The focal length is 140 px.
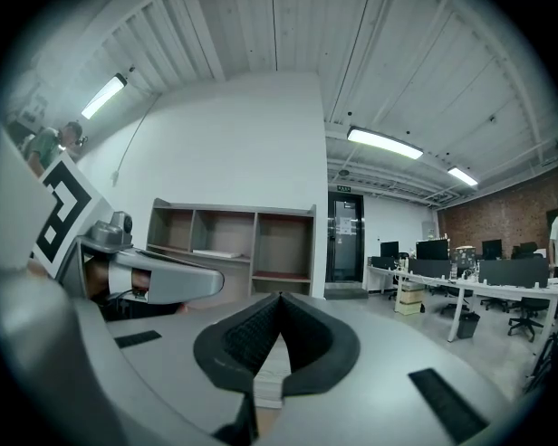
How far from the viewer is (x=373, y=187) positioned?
312.4cm

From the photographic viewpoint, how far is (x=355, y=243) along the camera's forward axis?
130.96 inches

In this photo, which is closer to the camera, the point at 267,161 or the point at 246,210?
the point at 246,210

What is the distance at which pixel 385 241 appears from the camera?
3.136m

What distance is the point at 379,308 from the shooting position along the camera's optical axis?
2.099 m

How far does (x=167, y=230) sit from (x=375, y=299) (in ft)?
12.789

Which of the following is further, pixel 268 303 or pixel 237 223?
pixel 237 223

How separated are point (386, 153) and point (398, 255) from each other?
1987mm

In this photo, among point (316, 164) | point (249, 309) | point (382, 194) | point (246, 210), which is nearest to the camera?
point (249, 309)

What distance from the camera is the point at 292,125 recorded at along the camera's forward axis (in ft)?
2.670

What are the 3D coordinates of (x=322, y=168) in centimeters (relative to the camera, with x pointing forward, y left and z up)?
(75.0, -25.1, 32.0)

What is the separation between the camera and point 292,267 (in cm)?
66.4

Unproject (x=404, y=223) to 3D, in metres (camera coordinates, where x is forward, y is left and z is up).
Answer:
(3.146, -3.667, -0.016)

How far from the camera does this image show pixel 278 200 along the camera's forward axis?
0.720m

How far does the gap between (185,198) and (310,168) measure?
77.4 cm

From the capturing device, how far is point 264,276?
0.557 meters

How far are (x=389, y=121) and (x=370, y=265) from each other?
3.078m

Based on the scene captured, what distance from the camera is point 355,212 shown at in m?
3.453

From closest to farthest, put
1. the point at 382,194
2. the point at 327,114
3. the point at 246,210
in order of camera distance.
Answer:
the point at 246,210 < the point at 327,114 < the point at 382,194

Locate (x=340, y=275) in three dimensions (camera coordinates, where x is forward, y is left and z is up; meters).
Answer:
(3.233, -1.587, -1.366)

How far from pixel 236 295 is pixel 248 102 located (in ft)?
4.463

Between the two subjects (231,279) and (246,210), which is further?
(231,279)

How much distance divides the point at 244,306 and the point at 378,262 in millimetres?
3562
